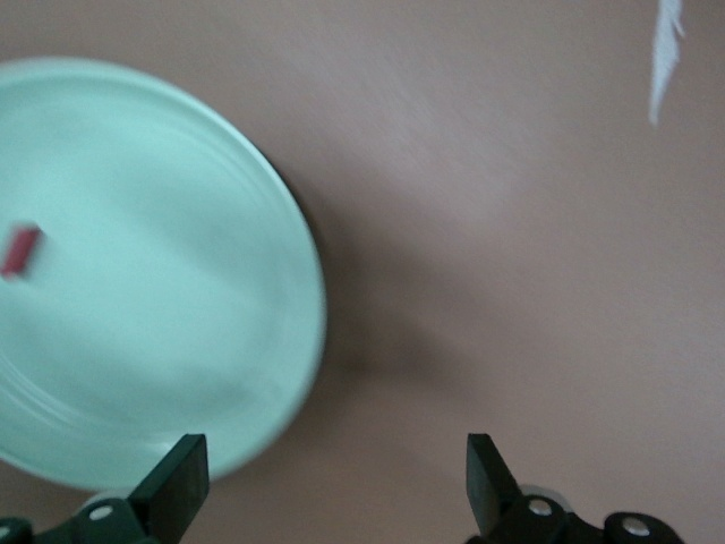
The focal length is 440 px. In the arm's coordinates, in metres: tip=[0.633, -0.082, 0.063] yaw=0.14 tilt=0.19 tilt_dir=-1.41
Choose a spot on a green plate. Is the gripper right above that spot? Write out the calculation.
Green plate: at (162, 317)
Going straight down, the gripper lands at: (345, 357)
Offset right in the image ≈ -0.091 m
Offset up in the image ≈ 0.027 m
Image right, in the arm's axes = (cos(yaw), sin(yaw)) = (cos(0.14), sin(0.14)) = (0.990, 0.140)
Image up, in the arm's axes = (-sin(yaw), cos(yaw)) = (-0.140, 0.990)
Move = offset right * image right + offset up * image up = -0.091 * (0.990, 0.140) + 0.027 * (-0.140, 0.990) = (-0.094, 0.014) m
New position = tip + move = (0.633, -0.082) + (-0.094, 0.014) = (0.539, -0.068) m
Distance to move = sqrt((-0.094)^2 + 0.014^2) = 0.095 m
Lined up (within 0.02 m)? 0.095 >= 0.02, so no
